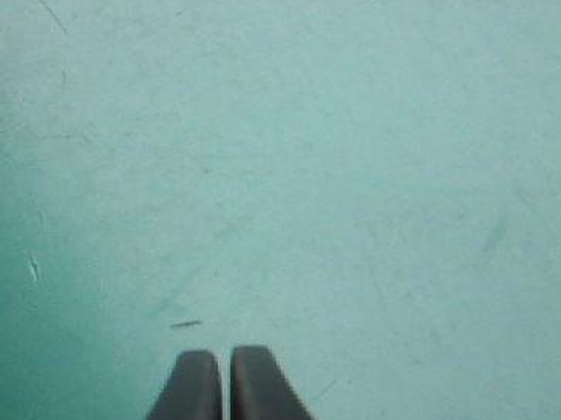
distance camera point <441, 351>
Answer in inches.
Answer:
9.2 inches
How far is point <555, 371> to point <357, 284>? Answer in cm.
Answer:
6.1 centimetres
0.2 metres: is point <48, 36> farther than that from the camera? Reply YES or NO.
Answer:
YES
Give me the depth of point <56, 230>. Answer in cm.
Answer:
24.2 centimetres
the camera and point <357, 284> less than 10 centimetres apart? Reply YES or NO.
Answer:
NO
